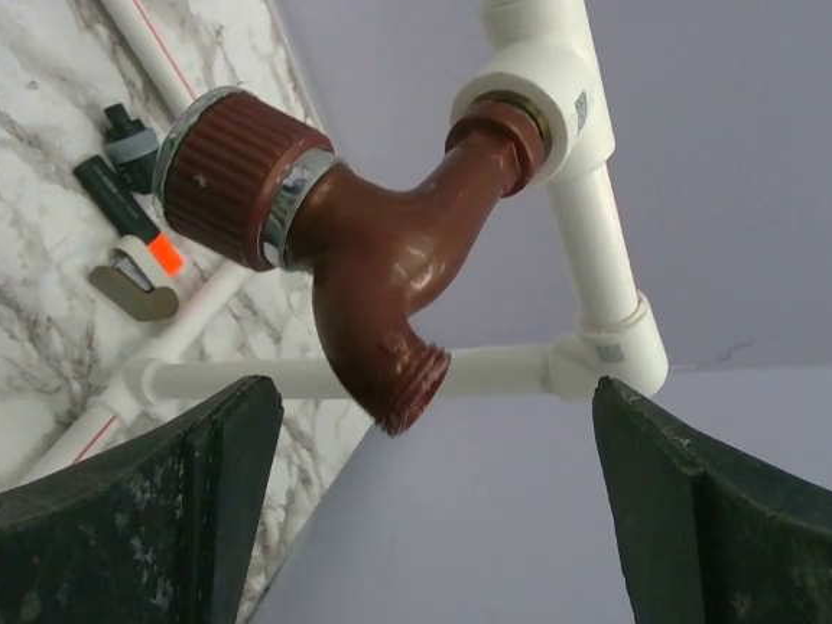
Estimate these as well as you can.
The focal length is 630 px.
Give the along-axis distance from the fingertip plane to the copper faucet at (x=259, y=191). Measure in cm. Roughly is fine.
Estimated 2 cm.
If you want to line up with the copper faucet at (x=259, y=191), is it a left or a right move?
Left, I think.
